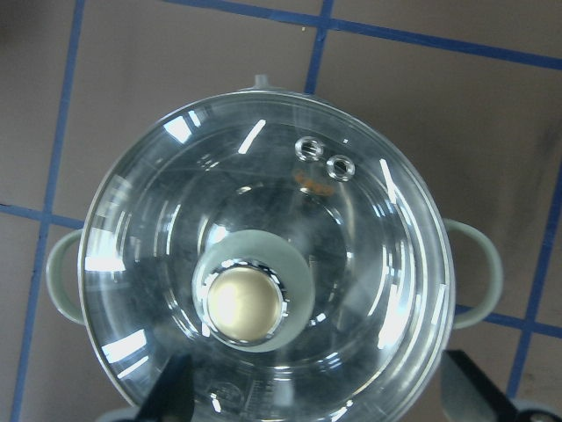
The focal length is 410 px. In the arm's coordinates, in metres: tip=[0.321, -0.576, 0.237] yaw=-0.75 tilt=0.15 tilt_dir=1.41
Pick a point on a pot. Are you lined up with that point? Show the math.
Pot: at (264, 239)
Spot straight below the gripper: (315, 314)
Gap right in the picture ≈ -0.027 m
Gap up in the picture ≈ 0.043 m
Picture right, in the arm's axes = (cos(yaw), sin(yaw)) = (cos(-0.75), sin(-0.75)) = (0.732, -0.682)
Picture up, in the arm's axes = (-sin(yaw), cos(yaw)) = (0.682, 0.732)
Move = gap right * picture right + gap up * picture up = -0.027 * (0.732, -0.682) + 0.043 * (0.682, 0.732) = (0.010, 0.050) m
New position = tip + move = (0.321, -0.576) + (0.010, 0.050) = (0.331, -0.526) m
Distance to move = sqrt(0.010^2 + 0.050^2) = 0.051 m
Lined up (within 0.02 m)? 0.051 >= 0.02, so no
